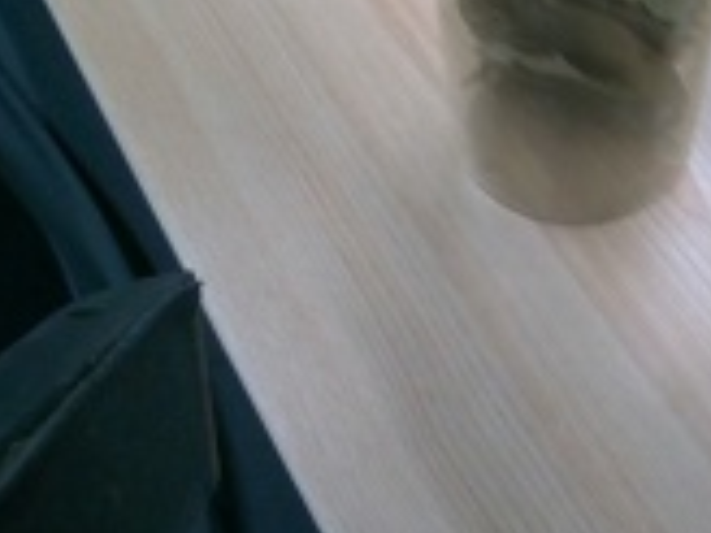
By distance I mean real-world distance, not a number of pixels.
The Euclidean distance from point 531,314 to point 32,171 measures 161 millimetres.
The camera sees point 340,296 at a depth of 241 millimetres.
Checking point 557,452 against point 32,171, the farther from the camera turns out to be point 32,171.
